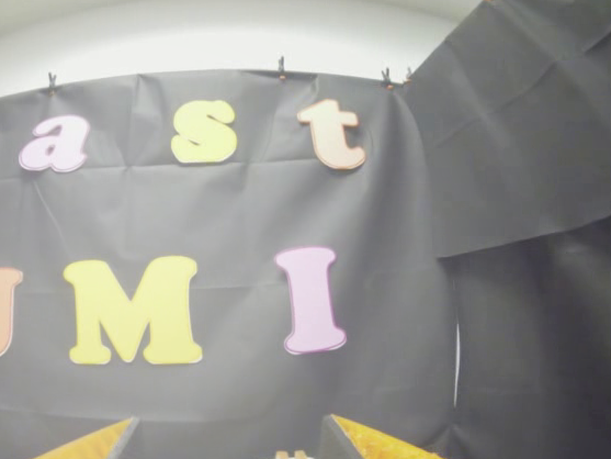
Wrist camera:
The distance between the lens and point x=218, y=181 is 36.4in.
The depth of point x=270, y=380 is 30.2in.
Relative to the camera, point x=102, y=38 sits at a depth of 44.3in.
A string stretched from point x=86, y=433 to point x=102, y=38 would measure 66.0in.
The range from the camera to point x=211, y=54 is 44.7in.
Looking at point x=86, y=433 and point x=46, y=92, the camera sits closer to point x=86, y=433.
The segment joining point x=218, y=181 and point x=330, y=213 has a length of 12.4in.
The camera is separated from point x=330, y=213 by 37.5in.
